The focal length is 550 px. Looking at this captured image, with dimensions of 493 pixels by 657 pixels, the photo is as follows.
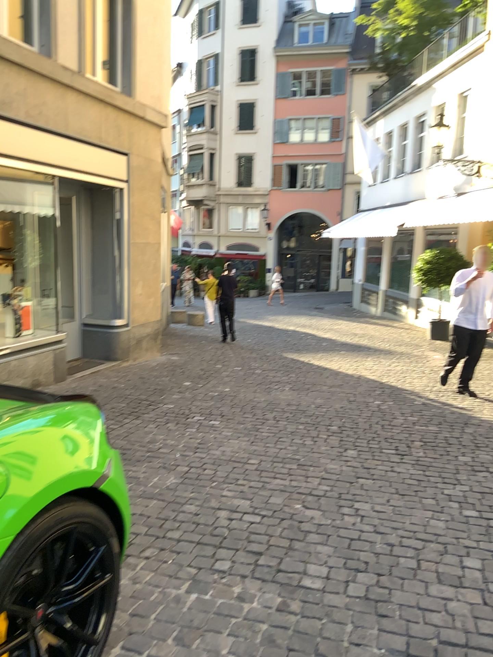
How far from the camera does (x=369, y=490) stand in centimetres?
365

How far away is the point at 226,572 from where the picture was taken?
2562 mm

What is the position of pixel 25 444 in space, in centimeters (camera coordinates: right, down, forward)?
(-63, 35, 156)

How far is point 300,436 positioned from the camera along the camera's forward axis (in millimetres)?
4555

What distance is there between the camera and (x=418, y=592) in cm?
243

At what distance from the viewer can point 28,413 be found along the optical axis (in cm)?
182

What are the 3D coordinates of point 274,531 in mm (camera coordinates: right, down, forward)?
(160, 1148, 2992)

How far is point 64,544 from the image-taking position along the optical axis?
5.63 feet

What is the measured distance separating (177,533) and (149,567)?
357mm

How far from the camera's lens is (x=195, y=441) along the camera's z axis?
14.2ft

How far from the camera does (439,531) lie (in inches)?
119

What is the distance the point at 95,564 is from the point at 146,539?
99cm

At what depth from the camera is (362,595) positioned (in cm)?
241

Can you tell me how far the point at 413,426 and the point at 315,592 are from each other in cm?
272

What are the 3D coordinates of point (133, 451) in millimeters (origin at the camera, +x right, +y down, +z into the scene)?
(-830, 968, 4062)
